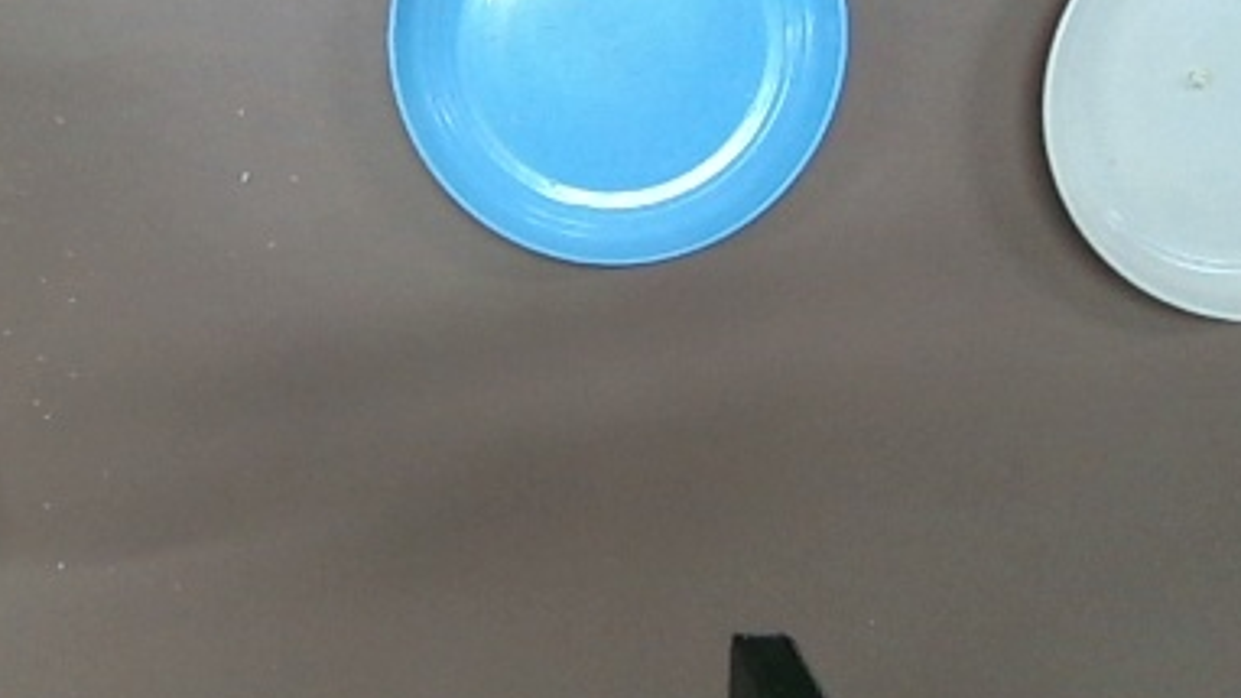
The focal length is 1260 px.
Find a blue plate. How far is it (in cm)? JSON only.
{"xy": [615, 17], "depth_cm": 56.1}
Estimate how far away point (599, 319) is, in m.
0.586
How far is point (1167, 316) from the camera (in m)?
0.570
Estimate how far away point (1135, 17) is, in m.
0.550
